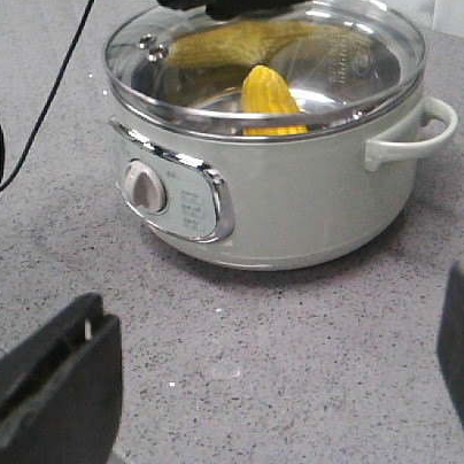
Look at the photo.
### If the arm slides the round knob to the left in the image, does that move it toward or away from the corn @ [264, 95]?
away from

### Gust hitting the round knob on its centre-facing side: would it move left or right in the photo?
left

